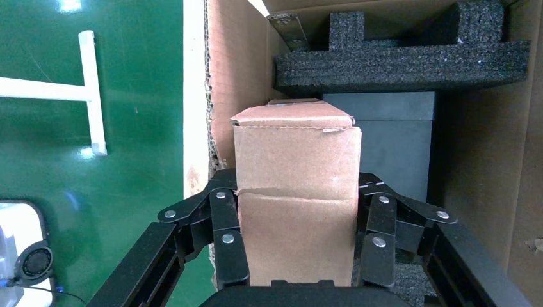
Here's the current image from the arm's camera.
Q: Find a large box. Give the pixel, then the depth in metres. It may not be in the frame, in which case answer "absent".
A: x=239, y=70, 0.250 metres
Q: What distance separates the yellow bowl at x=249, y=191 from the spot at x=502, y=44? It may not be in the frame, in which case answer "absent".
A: absent
